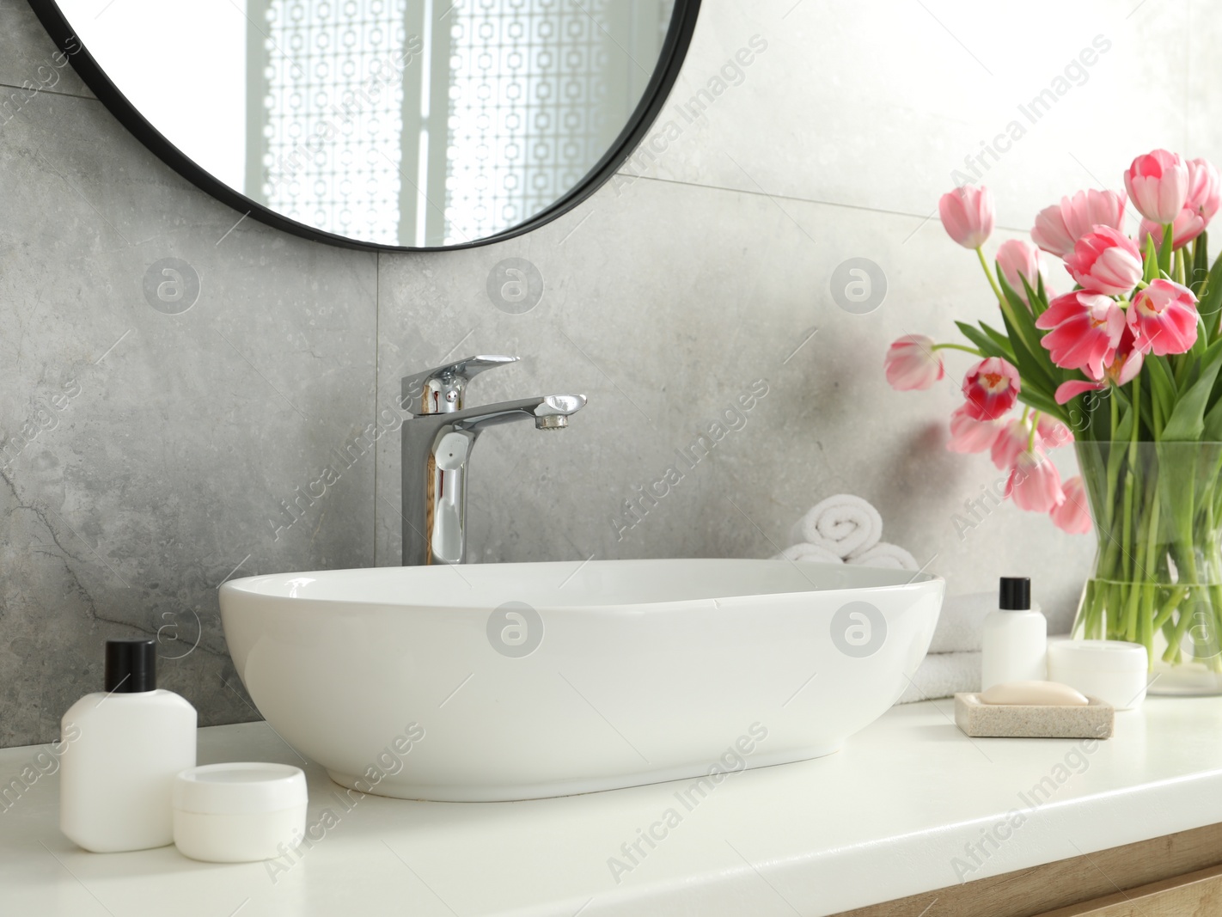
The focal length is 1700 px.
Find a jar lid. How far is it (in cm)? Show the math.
Location: (240, 788)
Edge pixels: (172, 791), (304, 785)
Size in the image = √((304 − 172)² + (791 − 785)²) = 132 px
Actual size ≈ 7.9 cm
Distance from the camera = focal length × actual size / size in the image = 1700 × 7.9 / 132 = 101.7 cm
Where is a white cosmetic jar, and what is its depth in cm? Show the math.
Location: (238, 811)
Edge pixels: (172, 820), (306, 803)
Size in the image = √((306 − 172)² + (820 − 803)²) = 135 px
Actual size ≈ 8.0 cm
Distance from the camera = focal length × actual size / size in the image = 1700 × 8.0 / 135 = 100.7 cm
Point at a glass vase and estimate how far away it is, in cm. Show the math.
Location: (1163, 559)
Edge pixels: (1141, 444), (1191, 692)
Size in the image = √((1191 − 1141)² + (692 − 444)²) = 253 px
Actual size ≈ 23.1 cm
Distance from the camera = focal length × actual size / size in the image = 1700 × 23.1 / 253 = 155.2 cm
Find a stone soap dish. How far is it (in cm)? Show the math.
Location: (1031, 719)
Edge pixels: (955, 717), (1111, 722)
Size in the image = √((1111 − 955)² + (722 − 717)²) = 156 px
Actual size ≈ 12.3 cm
Distance from the camera = focal length × actual size / size in the image = 1700 × 12.3 / 156 = 134.0 cm
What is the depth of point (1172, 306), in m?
1.418
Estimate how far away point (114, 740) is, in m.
1.022
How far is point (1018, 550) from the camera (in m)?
1.904
